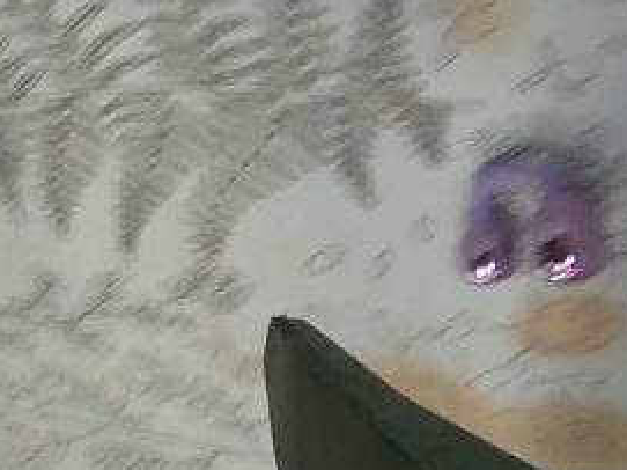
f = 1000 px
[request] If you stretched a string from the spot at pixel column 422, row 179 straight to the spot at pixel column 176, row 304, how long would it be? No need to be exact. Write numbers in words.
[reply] Three inches
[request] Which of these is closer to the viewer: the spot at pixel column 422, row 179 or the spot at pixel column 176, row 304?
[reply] The spot at pixel column 422, row 179
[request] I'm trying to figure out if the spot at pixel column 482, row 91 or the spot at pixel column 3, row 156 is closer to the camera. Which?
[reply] The spot at pixel column 482, row 91
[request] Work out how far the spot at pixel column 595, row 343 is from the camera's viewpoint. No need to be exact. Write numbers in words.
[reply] Nine inches
